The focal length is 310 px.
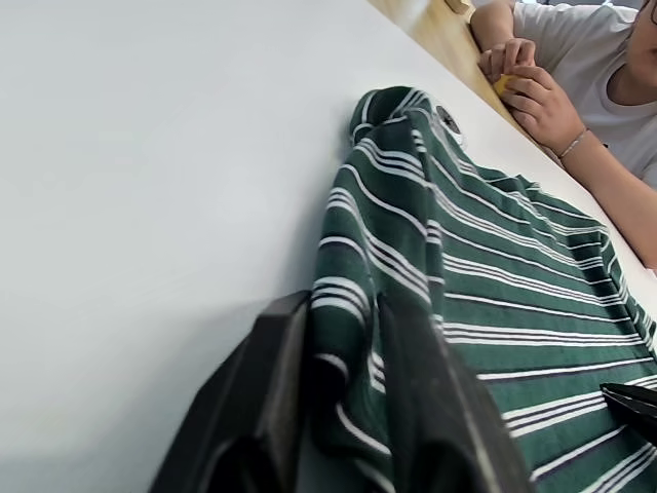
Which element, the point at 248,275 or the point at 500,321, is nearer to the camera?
the point at 248,275

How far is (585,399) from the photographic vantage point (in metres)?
0.177

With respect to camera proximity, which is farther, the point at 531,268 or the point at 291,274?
the point at 531,268

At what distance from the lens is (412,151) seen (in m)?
0.141

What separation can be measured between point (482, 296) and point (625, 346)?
0.200 meters

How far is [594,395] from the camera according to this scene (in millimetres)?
184

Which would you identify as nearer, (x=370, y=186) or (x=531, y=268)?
(x=370, y=186)

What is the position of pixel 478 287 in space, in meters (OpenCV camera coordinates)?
(0.077, 0.009, 0.165)

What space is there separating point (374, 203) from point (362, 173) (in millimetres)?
16

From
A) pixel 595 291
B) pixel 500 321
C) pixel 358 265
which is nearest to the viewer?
pixel 358 265

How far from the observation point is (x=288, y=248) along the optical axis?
0.386 feet

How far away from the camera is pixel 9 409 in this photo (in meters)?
0.064

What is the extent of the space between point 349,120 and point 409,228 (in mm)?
92

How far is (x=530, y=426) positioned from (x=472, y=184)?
144 millimetres

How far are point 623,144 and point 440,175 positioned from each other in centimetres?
60.3

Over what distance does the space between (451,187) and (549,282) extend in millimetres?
107

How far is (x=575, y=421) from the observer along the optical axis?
0.161 m

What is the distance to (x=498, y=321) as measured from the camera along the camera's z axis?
0.532ft

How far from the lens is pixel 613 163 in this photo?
0.498m

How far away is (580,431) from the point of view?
159mm

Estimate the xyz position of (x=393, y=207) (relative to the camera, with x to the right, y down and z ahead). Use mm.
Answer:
(25, -25, 129)

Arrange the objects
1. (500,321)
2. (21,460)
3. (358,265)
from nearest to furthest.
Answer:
1. (21,460)
2. (358,265)
3. (500,321)

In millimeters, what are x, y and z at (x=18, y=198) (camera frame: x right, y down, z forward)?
(-79, -18, 77)
